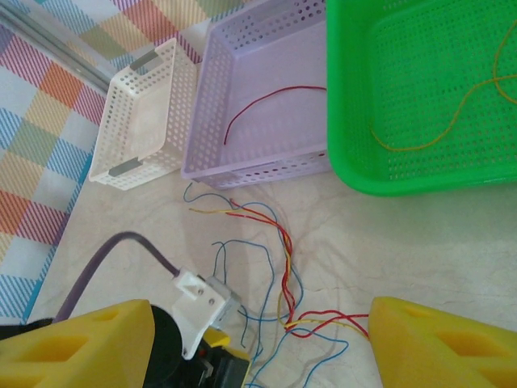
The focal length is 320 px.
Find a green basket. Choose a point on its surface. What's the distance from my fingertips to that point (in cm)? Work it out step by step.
Where the fingertips would meet: at (259, 314), depth ≈ 9.3 cm
Green basket: at (406, 58), depth ≈ 45.0 cm
Forward = object depth - fingertip depth = 45.0 - 9.3 = 35.7 cm
Right of the fingertips ≈ 21.6 cm
Down from the fingertips ≈ -23.0 cm
Total distance = sqrt(forward^2 + right^2 + down^2) = sqrt(35.7^2 + 21.6^2 + (-23.0)^2) = 47.6 cm
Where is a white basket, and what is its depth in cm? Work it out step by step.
Pixel: (148, 108)
Edges: (130, 188), (162, 43)
Size in the image = sqrt((162 - 130)^2 + (188 - 43)^2) = 148 px
Actual size ≈ 32.2 cm
Distance = focal length * actual size / size in the image = 320 * 32.2 / 148 = 69.6 cm
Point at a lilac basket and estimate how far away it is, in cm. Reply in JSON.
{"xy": [268, 48], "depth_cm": 62.3}
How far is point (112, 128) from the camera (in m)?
0.714
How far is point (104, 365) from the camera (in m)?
0.067
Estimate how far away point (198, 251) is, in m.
0.519
